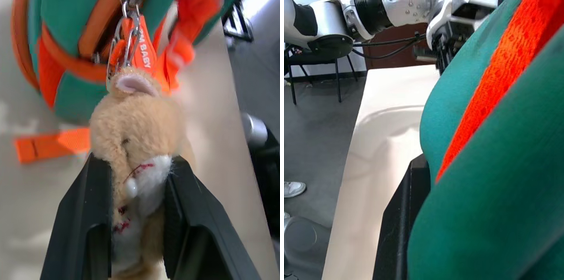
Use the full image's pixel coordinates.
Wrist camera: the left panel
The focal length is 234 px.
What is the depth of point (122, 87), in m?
0.081
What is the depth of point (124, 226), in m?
0.070
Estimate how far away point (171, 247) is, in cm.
6.8
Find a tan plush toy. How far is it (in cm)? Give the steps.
Position in the image: (133, 147)
Edges: (127, 68), (159, 259)
Apparent size = √((159 − 127)² + (259 − 68)²) = 194 px
Actual size ≈ 6.5 cm
Depth = focal length × actual size / apparent size = 234 × 6.5 / 194 = 7.8 cm
